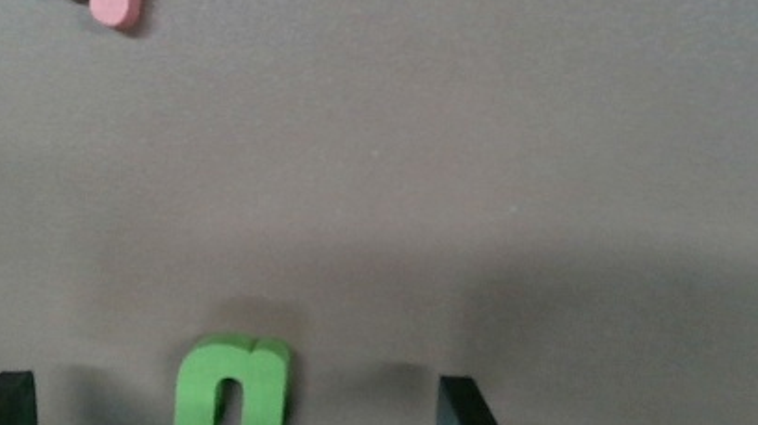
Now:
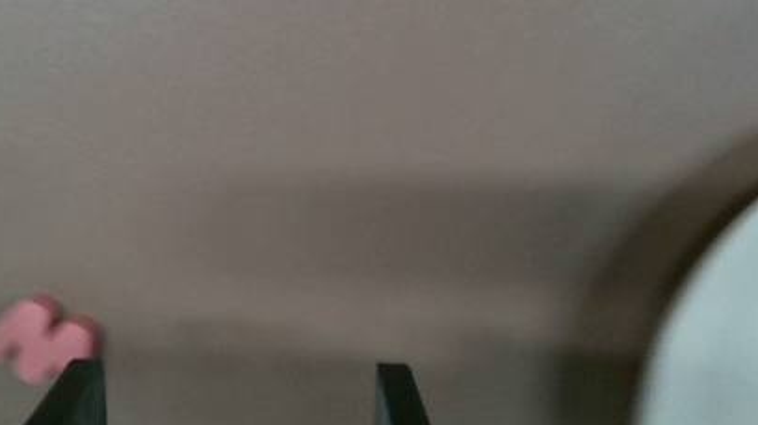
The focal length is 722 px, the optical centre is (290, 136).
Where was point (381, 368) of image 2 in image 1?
on the gripper
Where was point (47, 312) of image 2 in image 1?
out of view
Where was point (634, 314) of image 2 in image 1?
out of view
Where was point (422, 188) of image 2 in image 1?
out of view
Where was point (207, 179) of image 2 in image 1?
out of view
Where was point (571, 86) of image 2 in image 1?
out of view
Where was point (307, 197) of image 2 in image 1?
out of view
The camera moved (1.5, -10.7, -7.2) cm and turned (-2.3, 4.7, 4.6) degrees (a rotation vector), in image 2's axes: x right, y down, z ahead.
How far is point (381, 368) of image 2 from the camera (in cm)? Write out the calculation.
Match in image 1: it moves with the camera, so can't triangulate
Depth ≈ 14.9 cm
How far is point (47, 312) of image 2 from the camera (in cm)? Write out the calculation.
Match in image 1: out of view, so can't triangulate
Depth ≈ 21.7 cm
